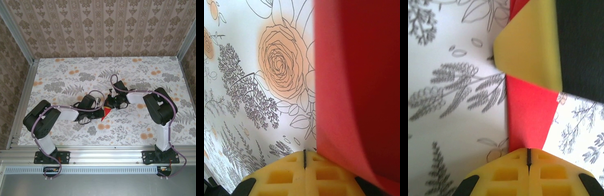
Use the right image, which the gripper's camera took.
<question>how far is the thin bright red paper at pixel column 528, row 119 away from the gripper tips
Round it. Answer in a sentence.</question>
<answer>The distance from the fingertips to the thin bright red paper at pixel column 528, row 119 is 2 centimetres.</answer>
